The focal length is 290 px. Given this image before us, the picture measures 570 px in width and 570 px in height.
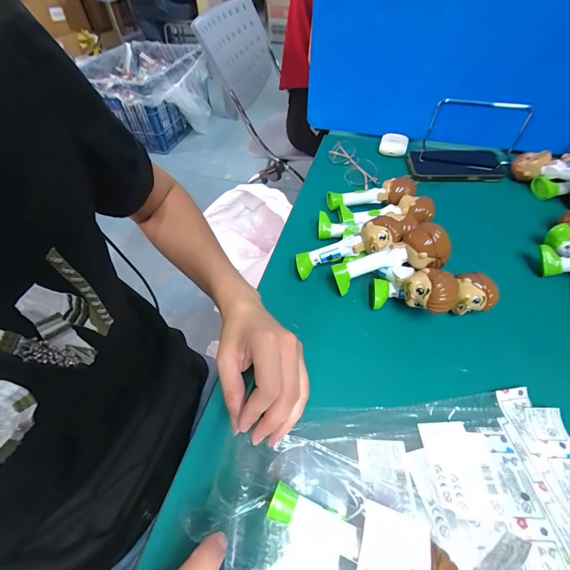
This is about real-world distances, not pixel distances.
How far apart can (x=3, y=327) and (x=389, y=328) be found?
1.026 feet

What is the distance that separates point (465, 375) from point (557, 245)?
0.225 meters

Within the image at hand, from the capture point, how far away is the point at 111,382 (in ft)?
0.785

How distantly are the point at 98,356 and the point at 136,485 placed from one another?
15.7 cm

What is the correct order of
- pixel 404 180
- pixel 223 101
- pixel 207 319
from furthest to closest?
pixel 223 101 → pixel 207 319 → pixel 404 180

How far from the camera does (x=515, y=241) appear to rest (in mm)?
401

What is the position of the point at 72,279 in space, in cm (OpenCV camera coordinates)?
(-13.9, -0.4, 19.0)

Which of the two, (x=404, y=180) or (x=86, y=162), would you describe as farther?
(x=404, y=180)

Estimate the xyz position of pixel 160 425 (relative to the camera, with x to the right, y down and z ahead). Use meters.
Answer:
(-0.128, 0.144, 0.300)

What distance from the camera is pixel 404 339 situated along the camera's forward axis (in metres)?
0.311

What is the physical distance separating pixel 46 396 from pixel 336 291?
0.910ft

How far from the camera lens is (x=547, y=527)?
21.4 cm

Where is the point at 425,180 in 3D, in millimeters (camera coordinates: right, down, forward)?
(233, -173, 483)

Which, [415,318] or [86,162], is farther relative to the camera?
[415,318]

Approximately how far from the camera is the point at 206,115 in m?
2.338

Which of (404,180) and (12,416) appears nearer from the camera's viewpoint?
(12,416)

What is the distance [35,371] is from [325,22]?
0.547 m

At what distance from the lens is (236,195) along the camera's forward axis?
898 mm

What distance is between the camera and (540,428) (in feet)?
0.827

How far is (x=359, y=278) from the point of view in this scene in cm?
34.9

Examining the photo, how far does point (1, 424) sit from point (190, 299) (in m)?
1.133

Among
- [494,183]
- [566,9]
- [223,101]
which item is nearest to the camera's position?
[566,9]

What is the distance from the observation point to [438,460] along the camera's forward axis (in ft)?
0.790
